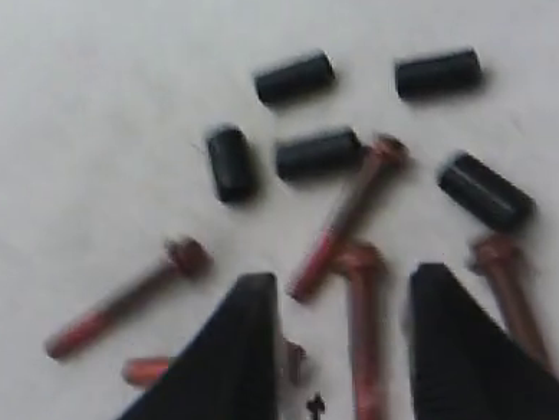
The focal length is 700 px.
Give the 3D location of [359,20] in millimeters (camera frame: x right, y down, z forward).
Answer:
(38, -89, 326)

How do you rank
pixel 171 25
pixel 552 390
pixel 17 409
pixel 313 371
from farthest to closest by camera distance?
pixel 171 25
pixel 17 409
pixel 313 371
pixel 552 390

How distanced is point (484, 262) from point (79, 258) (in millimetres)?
182

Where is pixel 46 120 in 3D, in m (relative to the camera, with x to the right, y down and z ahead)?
(-0.123, -0.048, 0.385)

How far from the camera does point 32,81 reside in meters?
0.407

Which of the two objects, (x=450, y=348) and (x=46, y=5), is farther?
(x=46, y=5)

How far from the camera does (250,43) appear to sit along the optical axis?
0.349 m

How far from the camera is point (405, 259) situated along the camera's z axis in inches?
10.27

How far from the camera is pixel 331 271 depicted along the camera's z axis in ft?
0.890

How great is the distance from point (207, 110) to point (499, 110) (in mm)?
139

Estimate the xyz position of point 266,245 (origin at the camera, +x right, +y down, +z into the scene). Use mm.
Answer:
(-5, 14, 290)

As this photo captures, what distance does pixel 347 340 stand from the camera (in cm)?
25.7

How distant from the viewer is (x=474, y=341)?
9.1 cm

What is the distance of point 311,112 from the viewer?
312mm

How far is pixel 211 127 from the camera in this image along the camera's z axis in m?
0.333

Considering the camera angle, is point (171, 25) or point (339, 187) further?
point (171, 25)

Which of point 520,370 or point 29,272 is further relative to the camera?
point 29,272

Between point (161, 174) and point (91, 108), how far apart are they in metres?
0.071

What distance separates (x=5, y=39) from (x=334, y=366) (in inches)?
12.06

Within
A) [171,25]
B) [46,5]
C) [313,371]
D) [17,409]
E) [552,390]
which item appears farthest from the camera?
[46,5]

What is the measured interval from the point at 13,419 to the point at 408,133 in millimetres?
195

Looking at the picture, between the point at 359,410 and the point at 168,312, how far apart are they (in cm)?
9.4

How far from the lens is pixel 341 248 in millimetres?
272
